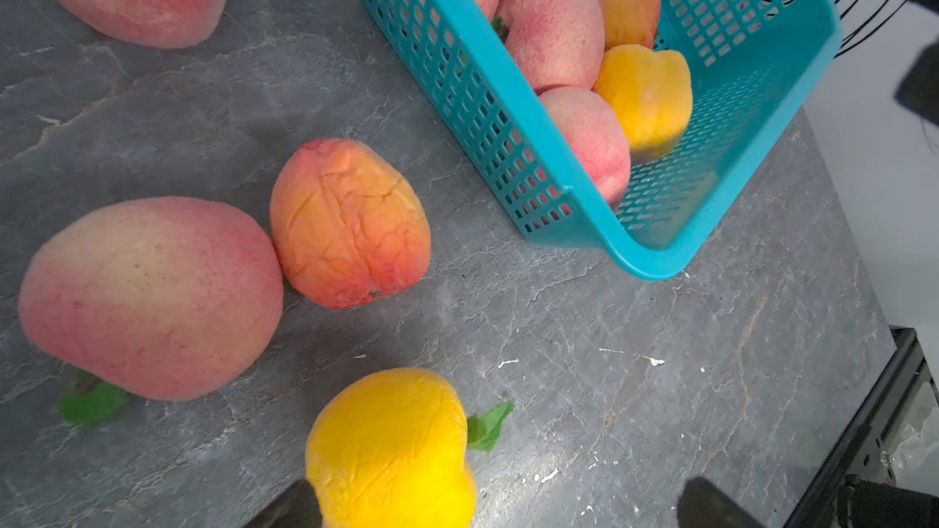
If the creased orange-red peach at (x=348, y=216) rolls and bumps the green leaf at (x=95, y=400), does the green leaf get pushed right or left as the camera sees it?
Left
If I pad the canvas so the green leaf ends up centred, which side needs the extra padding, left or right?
Left
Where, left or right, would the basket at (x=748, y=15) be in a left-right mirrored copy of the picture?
Left
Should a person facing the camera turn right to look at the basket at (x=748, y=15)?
No
